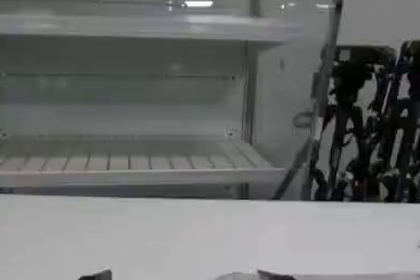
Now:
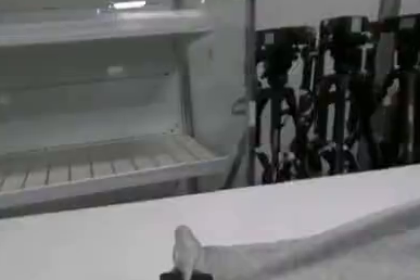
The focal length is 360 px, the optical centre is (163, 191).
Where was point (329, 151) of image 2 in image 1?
[390, 177]
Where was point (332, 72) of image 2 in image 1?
[407, 96]
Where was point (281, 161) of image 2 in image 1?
[338, 180]
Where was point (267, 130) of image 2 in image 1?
[327, 147]
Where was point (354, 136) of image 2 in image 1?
[419, 165]
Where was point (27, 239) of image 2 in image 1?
[97, 218]
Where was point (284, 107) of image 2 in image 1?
[349, 127]
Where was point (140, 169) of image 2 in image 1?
[196, 169]
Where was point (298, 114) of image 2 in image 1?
[364, 135]
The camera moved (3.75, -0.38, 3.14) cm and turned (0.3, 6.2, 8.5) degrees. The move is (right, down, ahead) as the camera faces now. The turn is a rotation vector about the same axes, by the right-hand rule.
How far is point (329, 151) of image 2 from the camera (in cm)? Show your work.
Match in image 1: (390, 177)
Lens distortion: small
Corrected for the turn = (390, 177) rotated by (-0.3, -6.2, -8.5) degrees = (335, 151)
Disparity in x = 335 - 329 = 6 px, too small to triangulate
Estimated depth: about 121.5 cm
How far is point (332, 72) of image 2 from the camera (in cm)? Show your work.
Match in image 1: (407, 96)
Lens distortion: small
Corrected for the turn = (407, 96) rotated by (-0.3, -6.2, -8.5) degrees = (339, 74)
Disparity in x = 339 - 332 = 7 px, too small to triangulate
Estimated depth: about 122.9 cm
